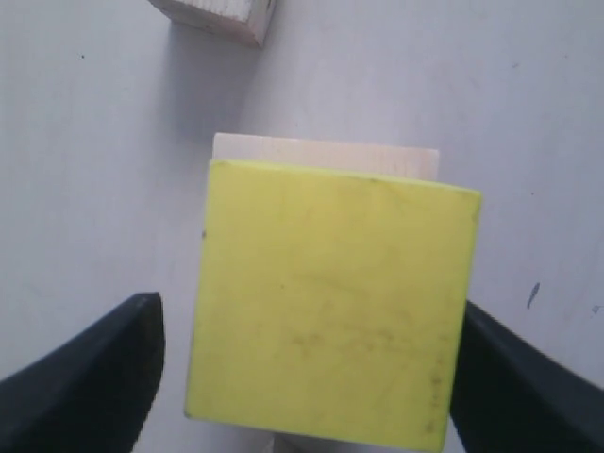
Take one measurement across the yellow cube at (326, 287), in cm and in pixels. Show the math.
True span ~ 5.9 cm
Edges: (200, 271), (464, 306)
Span in pixels = sqrt((464 - 200)**2 + (306 - 271)**2) = 266 px
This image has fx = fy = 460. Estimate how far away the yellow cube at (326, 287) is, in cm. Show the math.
Depth = focal length * true span / span in pixels = 460 * 5.9 / 266 = 10.2 cm
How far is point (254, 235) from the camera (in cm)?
10.3
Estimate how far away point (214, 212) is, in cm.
10.3
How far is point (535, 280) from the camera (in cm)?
23.9
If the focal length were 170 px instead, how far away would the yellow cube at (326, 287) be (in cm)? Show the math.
Depth = focal length * true span / span in pixels = 170 * 5.9 / 266 = 3.8 cm
